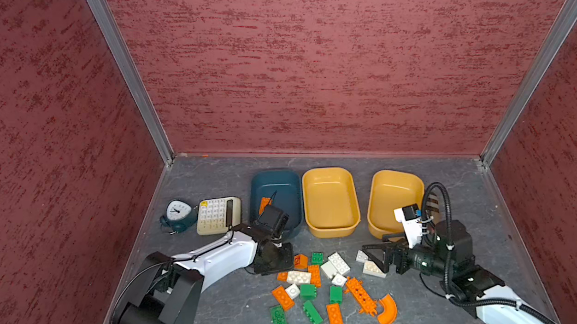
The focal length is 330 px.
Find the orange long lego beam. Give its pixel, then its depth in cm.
(355, 288), 90.4 cm
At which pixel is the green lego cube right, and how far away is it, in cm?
(335, 293), 87.4 cm
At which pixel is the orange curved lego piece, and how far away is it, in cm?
(388, 316), 86.1 cm
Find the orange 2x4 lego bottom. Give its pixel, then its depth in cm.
(335, 321), 85.2 cm
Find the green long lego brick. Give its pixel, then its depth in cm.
(313, 314), 85.0 cm
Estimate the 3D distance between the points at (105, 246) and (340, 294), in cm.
64.8
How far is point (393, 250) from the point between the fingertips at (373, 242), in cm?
9.6
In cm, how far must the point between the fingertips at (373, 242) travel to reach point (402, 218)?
11.0
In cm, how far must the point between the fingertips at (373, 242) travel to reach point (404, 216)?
11.6
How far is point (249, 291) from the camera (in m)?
0.909
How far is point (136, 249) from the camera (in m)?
1.044
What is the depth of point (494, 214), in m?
1.095
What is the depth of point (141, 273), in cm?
45.6
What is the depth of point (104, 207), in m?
0.900
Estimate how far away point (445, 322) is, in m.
0.865
